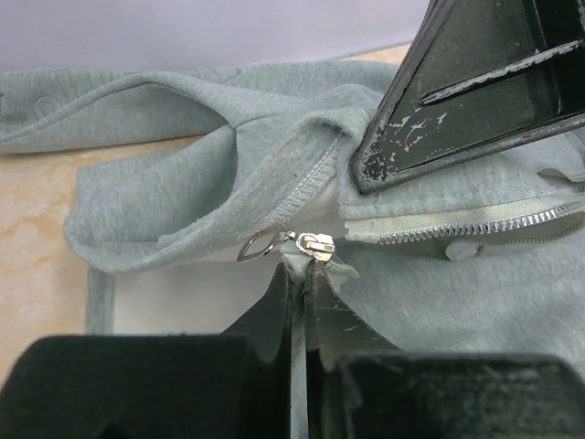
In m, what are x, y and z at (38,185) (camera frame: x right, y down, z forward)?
(-0.278, -0.038, 0.437)

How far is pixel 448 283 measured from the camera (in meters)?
0.320

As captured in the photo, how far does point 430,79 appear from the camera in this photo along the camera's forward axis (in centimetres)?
13.5

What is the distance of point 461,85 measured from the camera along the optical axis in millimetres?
134

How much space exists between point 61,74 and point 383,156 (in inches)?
18.76

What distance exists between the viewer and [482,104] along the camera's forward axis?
134 millimetres

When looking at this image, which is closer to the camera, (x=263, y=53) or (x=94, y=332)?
(x=94, y=332)

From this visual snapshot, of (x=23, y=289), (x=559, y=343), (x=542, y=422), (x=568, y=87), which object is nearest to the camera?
(x=542, y=422)

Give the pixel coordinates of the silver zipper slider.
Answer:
[316, 245]

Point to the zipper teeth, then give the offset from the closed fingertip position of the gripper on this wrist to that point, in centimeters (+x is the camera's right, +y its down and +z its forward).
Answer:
[494, 226], offset (6.7, -1.7, -1.2)

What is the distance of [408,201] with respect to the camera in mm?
145

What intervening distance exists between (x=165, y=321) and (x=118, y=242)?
81 mm

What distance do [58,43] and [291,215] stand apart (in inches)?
17.98

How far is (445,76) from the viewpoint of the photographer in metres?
0.134

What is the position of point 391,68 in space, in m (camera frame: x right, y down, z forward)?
(0.119, -0.181, 0.469)

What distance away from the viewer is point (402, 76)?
0.136 metres

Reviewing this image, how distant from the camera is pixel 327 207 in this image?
0.154 metres

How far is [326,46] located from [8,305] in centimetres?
50.3

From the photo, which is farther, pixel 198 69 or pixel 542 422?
pixel 198 69
